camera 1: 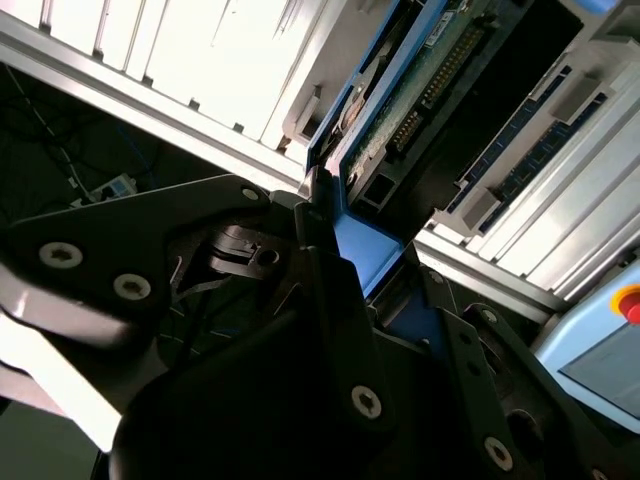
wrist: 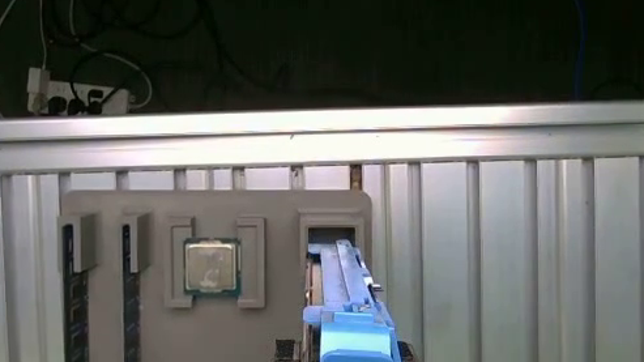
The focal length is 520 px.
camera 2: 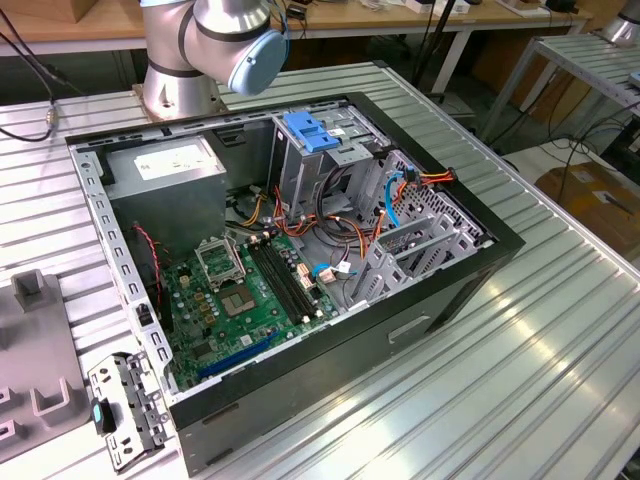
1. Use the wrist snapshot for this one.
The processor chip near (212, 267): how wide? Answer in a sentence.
I'd estimate 3.7 cm.
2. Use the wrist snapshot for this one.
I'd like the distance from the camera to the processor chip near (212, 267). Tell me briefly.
Somewhere near 33.4 cm.
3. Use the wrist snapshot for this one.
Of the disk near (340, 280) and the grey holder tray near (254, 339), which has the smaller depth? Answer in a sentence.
Pretty sure it's the disk.
